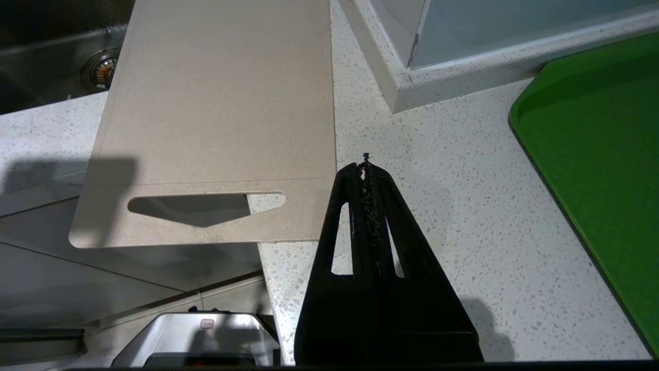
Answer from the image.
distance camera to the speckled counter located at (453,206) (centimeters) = 31
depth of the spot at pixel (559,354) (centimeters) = 25
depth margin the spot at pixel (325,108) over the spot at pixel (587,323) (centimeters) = 10
